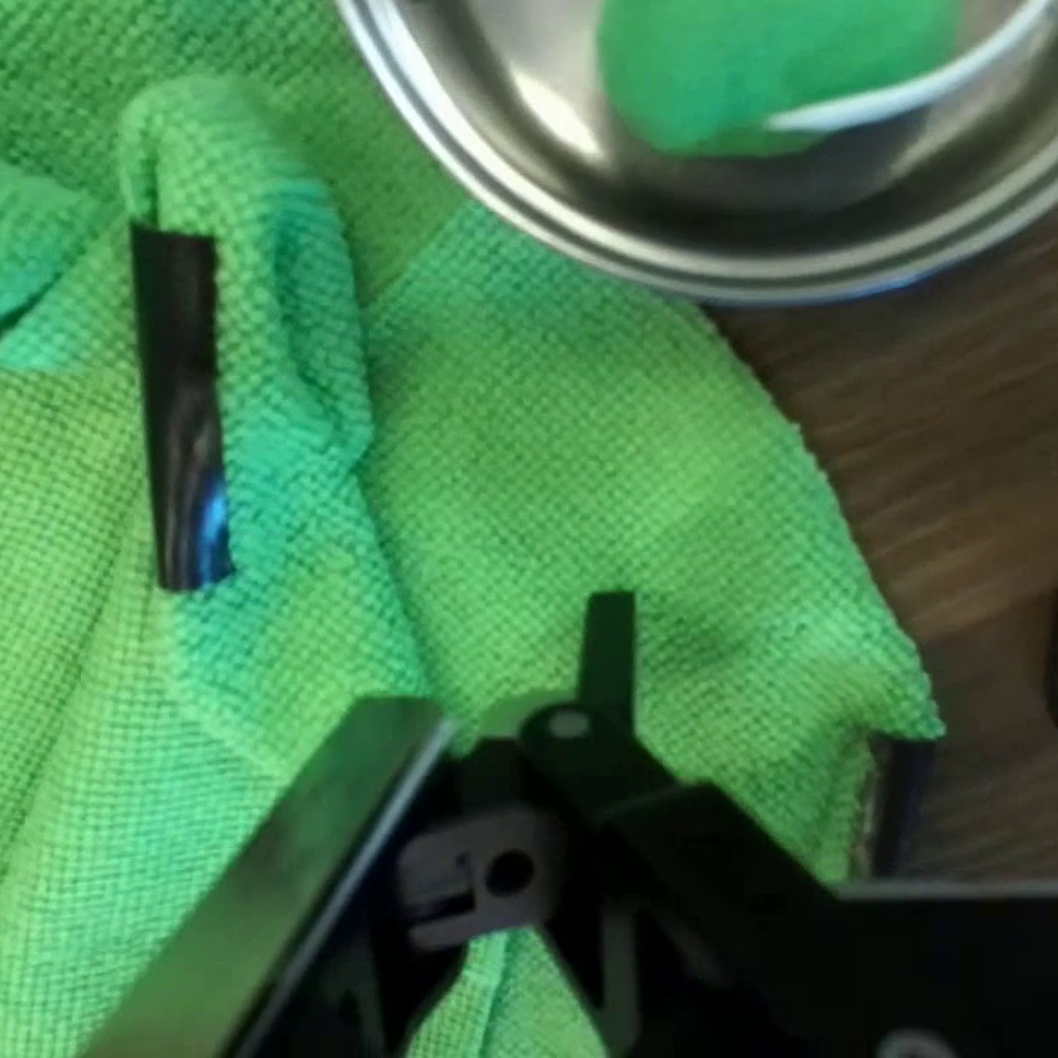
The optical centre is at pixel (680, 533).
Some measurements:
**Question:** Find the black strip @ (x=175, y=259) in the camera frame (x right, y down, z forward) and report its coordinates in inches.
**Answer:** (-2.3, -1.3, 5.0)

